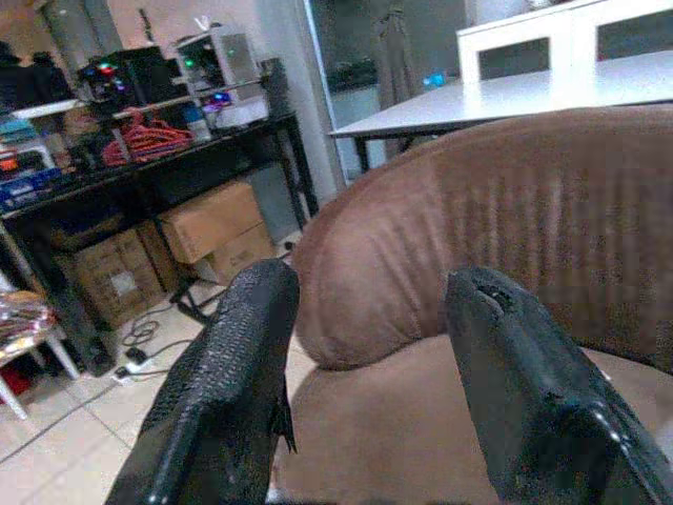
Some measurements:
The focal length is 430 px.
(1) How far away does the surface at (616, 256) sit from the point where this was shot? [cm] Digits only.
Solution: 63.4
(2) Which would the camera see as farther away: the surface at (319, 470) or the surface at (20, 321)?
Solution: surface at (20, 321)
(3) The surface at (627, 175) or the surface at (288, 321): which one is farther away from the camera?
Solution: surface at (627, 175)
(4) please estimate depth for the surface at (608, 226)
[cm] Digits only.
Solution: 64.0
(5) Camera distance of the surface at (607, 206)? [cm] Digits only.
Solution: 64.0
